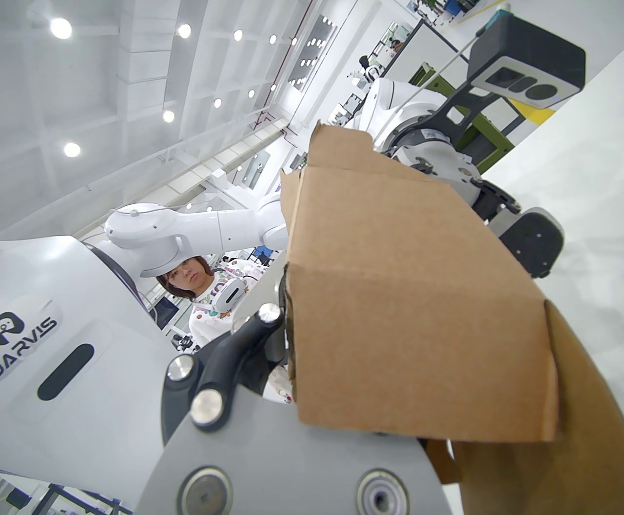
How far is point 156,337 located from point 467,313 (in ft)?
1.397

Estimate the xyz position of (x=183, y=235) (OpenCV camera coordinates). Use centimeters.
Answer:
(-25.2, -1.4, 46.0)

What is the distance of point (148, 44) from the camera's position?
3274mm

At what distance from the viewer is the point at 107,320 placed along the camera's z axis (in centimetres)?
28.7

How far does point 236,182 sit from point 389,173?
611.1cm

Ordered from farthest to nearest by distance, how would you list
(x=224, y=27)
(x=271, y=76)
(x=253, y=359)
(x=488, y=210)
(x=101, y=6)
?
(x=271, y=76) > (x=224, y=27) > (x=101, y=6) > (x=488, y=210) > (x=253, y=359)

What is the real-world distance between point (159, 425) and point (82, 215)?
4.977 m

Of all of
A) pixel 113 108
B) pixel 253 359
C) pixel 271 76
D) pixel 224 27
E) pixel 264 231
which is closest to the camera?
pixel 253 359

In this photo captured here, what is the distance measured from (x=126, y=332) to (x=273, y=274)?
331 millimetres

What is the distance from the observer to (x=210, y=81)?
14.468ft

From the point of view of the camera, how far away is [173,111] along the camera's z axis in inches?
168.37

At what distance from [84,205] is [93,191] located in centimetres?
27.5

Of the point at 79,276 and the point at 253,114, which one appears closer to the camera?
the point at 79,276

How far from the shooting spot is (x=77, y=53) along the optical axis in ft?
8.694

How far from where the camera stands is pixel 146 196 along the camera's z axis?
4.532 m

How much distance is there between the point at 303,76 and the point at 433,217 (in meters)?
6.731

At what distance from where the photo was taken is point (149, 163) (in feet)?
14.138

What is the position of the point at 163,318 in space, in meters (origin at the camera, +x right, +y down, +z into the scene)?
(-2.638, 1.376, 4.088)

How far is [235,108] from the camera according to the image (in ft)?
17.863

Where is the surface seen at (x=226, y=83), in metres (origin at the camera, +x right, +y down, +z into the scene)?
(-1.730, -3.341, 4.741)

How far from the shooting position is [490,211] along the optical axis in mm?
177

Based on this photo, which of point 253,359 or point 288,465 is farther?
point 253,359

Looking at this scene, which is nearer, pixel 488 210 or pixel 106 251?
pixel 488 210
